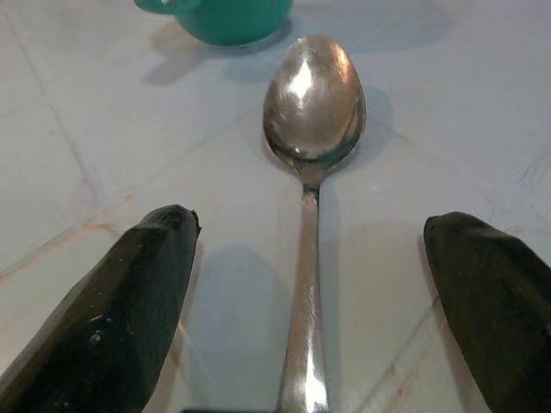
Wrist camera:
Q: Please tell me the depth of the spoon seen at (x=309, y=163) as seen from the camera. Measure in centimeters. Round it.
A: about 13 centimeters
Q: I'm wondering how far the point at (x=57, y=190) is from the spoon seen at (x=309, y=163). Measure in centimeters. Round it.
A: about 10 centimeters
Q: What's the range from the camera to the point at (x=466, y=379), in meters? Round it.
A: about 0.08 meters
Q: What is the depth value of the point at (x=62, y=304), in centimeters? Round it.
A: about 6 centimeters
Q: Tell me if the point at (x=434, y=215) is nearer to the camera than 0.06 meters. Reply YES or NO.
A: NO
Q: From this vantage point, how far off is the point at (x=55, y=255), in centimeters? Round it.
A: about 11 centimeters
